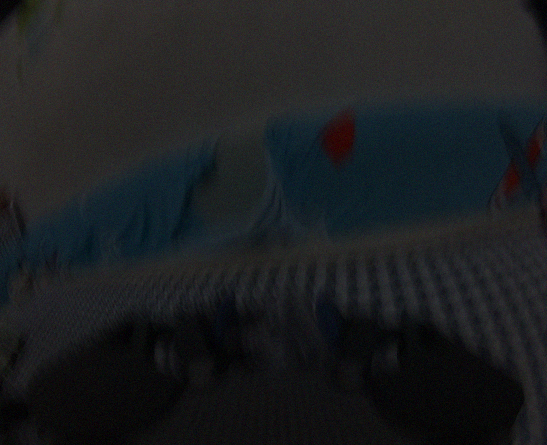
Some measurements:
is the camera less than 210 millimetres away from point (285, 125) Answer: No
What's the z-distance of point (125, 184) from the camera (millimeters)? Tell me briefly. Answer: Around 416 millimetres.
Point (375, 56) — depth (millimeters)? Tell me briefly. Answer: It's roughly 288 millimetres from the lens.
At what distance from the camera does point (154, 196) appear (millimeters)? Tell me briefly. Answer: Maybe 389 millimetres.
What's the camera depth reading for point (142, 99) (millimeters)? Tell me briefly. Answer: The depth is 384 millimetres.
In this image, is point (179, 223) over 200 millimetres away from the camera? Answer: Yes
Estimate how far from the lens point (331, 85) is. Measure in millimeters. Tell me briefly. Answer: Maybe 327 millimetres.
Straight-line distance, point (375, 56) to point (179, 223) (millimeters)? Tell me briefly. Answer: Around 396 millimetres.
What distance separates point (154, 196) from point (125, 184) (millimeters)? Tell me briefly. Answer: 92 millimetres or so.
